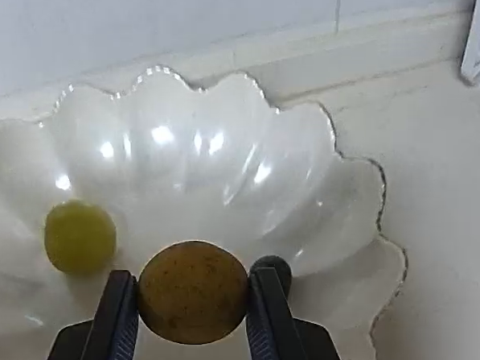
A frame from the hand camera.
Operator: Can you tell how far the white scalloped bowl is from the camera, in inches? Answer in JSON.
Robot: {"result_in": 13.8}
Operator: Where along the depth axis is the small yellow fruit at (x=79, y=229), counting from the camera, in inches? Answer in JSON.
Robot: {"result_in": 11.5}
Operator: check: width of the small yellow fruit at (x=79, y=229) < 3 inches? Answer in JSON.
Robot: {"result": true}
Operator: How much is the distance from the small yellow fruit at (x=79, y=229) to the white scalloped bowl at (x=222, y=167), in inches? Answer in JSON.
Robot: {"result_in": 4.4}
